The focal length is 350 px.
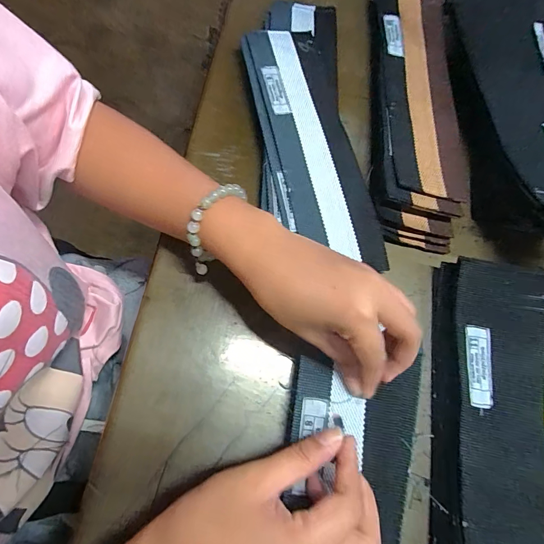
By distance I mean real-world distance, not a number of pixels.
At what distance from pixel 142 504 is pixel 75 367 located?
14.0 centimetres

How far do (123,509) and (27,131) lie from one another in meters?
0.260

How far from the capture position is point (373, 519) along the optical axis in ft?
0.680

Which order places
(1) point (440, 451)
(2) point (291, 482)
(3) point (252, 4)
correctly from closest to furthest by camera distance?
(2) point (291, 482)
(1) point (440, 451)
(3) point (252, 4)

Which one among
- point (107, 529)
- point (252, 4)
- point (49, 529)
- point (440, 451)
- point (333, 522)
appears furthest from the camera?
point (252, 4)

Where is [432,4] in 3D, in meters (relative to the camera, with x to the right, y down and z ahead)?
(0.187, -0.312, 0.413)

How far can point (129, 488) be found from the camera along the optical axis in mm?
247

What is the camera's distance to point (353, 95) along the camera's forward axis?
381 mm

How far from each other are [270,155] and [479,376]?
250 millimetres

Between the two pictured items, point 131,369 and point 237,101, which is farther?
point 237,101

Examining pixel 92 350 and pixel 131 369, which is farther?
pixel 92 350

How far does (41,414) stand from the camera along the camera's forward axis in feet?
0.924

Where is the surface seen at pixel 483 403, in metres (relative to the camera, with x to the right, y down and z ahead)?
(0.157, 0.097, 0.271)

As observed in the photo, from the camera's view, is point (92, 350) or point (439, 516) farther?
point (92, 350)

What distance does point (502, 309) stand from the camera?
0.964ft

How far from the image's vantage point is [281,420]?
0.270 meters

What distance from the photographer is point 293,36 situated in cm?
37.9

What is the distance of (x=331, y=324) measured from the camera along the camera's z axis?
0.217 metres

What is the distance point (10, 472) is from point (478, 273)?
0.386 metres

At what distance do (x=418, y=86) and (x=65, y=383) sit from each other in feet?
1.451

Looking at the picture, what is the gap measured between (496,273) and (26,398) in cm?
39.0

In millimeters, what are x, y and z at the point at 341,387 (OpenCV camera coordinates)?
(51, 84, 264)

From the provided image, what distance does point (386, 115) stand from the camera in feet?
1.155
